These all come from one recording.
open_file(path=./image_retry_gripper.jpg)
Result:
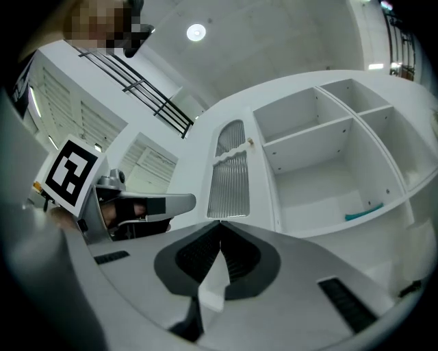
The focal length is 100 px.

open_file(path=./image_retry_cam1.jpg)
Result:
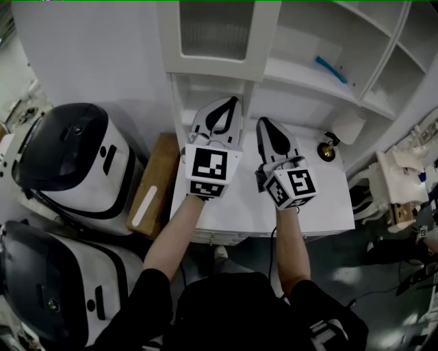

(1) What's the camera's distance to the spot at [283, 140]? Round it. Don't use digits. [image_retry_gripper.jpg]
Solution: thirty-four centimetres
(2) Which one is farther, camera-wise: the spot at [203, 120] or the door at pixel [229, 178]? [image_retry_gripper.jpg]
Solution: the spot at [203, 120]
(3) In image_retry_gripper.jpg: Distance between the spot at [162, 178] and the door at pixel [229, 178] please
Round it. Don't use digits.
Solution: two hundred ninety-six centimetres
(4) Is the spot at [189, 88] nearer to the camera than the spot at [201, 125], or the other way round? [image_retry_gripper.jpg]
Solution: the spot at [201, 125]
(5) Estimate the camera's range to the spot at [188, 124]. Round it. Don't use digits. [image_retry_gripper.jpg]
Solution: two hundred forty-eight centimetres
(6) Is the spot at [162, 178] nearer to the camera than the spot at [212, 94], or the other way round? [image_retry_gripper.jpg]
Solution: the spot at [162, 178]
